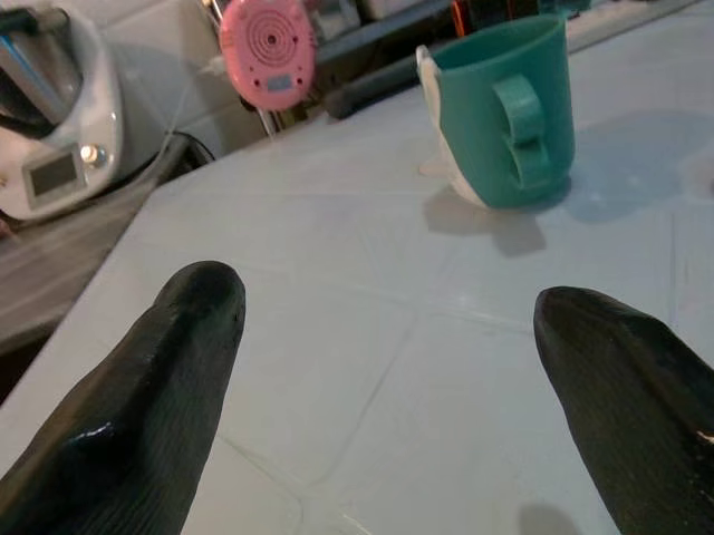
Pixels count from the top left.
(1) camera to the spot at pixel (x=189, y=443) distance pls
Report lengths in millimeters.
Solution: 72
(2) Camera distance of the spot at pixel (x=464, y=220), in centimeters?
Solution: 28.5
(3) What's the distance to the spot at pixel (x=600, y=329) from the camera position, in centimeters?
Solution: 7.5
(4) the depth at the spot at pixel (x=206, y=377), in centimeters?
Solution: 8.0
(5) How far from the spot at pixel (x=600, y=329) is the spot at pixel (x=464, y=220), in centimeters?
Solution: 21.5
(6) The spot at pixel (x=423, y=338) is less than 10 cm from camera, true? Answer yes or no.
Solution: No
